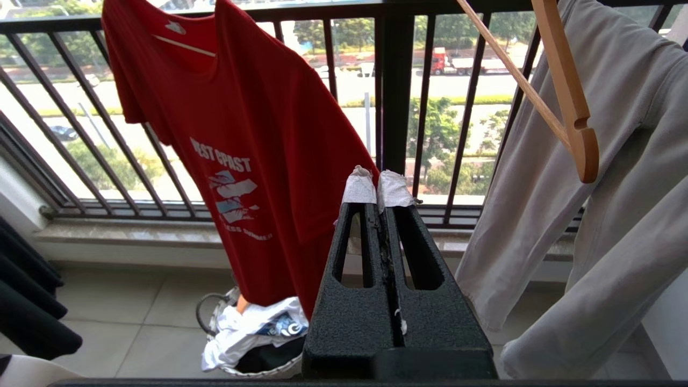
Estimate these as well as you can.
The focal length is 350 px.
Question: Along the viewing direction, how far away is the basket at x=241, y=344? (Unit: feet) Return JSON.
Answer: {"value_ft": 3.2}

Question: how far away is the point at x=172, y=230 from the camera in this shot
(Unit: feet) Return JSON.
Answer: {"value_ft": 4.5}

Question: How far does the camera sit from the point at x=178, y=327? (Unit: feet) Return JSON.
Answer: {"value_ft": 4.3}

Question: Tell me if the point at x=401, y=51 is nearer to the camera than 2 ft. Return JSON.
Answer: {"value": false}

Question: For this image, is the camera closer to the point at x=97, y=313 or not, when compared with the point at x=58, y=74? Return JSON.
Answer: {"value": false}

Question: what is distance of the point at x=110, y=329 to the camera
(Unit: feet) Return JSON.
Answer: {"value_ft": 4.3}

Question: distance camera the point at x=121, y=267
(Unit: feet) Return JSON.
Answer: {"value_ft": 4.8}

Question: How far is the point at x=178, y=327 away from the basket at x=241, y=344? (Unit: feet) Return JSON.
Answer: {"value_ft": 1.5}

